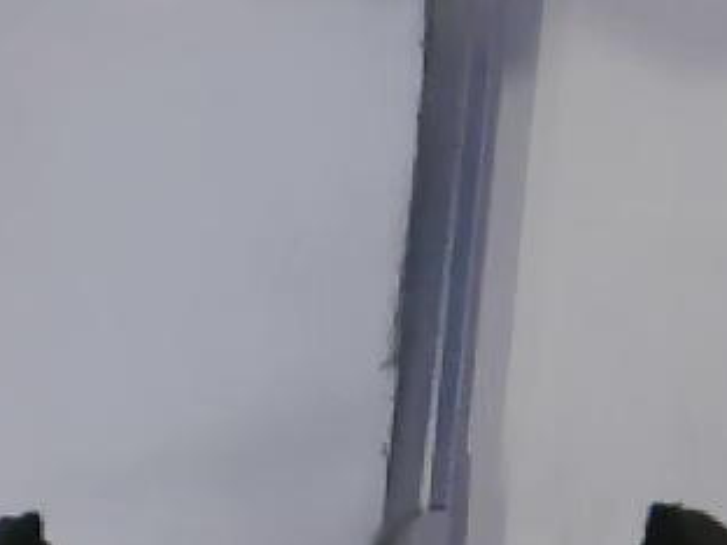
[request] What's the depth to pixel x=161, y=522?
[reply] It's about 296 mm away.
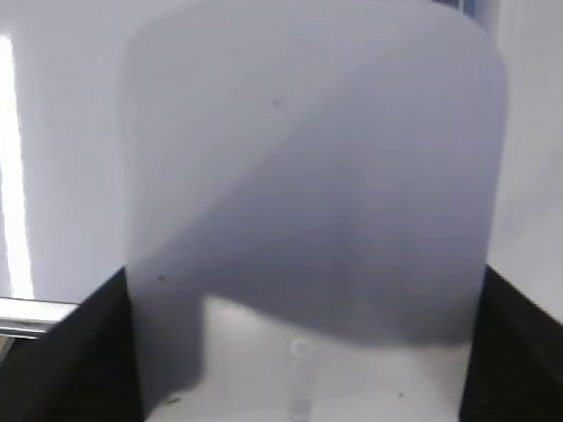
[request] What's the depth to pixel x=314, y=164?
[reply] It's about 104 mm away.
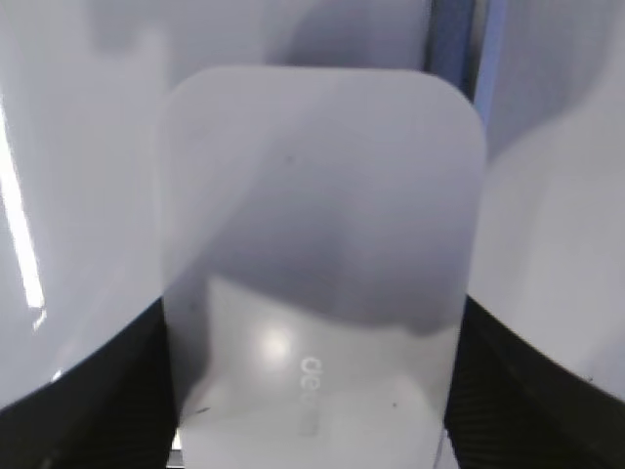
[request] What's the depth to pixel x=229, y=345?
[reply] It's about 101 mm away.
